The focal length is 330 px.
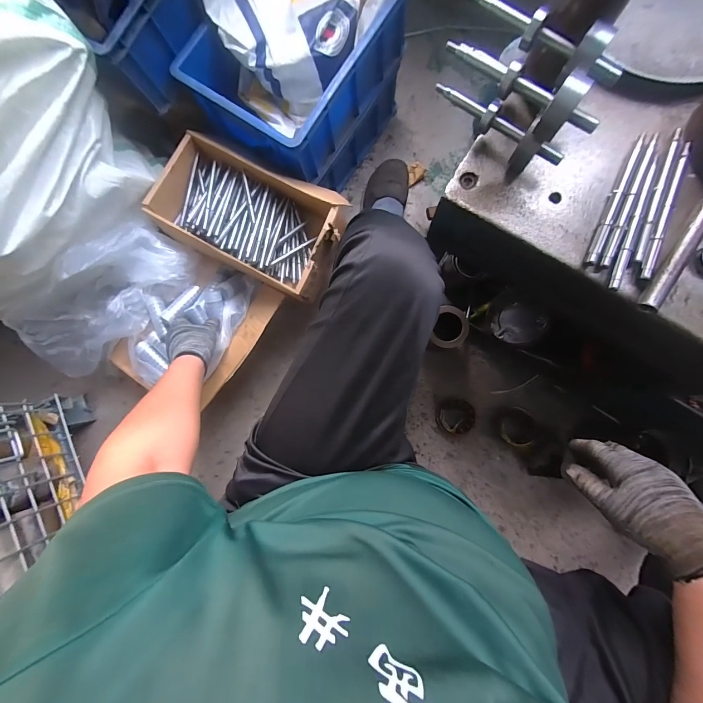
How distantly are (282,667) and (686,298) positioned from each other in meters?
0.503

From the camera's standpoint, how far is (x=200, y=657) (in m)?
0.151

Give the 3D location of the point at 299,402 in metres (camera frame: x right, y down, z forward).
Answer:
(-0.060, 0.060, 0.390)

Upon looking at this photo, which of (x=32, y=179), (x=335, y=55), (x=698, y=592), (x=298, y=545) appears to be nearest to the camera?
(x=298, y=545)

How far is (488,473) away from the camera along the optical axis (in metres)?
0.788

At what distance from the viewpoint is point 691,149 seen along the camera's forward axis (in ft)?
1.226

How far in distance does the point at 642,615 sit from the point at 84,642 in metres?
0.557

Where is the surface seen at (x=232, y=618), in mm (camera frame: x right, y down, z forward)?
(-59, 133, 167)

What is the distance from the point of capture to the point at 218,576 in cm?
18.7

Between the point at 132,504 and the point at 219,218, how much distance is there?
59.0 cm

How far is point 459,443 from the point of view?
2.607 ft

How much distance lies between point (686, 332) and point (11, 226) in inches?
35.84

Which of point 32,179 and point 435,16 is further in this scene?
point 435,16

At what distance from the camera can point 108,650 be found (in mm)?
148

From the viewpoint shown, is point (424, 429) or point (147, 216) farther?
point (424, 429)

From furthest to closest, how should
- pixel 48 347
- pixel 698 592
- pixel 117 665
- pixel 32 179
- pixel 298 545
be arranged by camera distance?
pixel 48 347, pixel 32 179, pixel 698 592, pixel 298 545, pixel 117 665

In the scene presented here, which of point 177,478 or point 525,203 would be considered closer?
point 177,478

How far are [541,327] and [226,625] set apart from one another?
774 millimetres

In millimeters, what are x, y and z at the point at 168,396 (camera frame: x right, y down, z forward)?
(-253, 62, 461)

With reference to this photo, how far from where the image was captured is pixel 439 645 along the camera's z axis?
0.220m

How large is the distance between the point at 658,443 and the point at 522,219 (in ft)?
1.923

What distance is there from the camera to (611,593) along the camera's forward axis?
1.403ft

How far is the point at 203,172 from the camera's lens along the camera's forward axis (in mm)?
722
